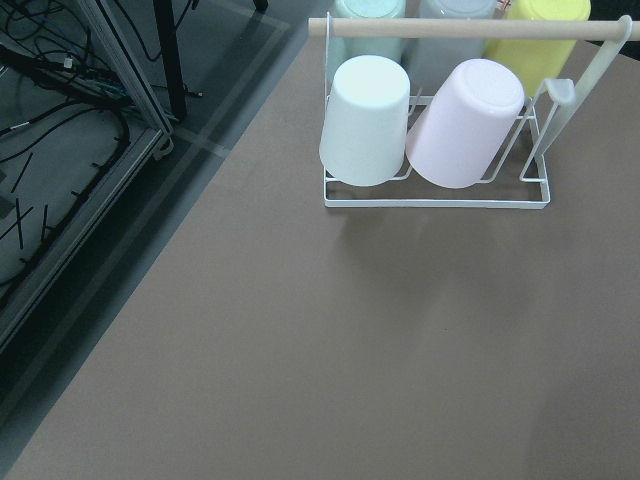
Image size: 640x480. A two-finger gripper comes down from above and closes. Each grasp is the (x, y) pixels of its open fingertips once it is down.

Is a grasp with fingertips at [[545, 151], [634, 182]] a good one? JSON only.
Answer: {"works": false, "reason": "misses"}

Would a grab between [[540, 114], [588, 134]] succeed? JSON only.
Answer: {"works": false, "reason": "finger_hits_object"}

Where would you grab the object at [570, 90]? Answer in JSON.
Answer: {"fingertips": [[513, 99], [570, 129]]}

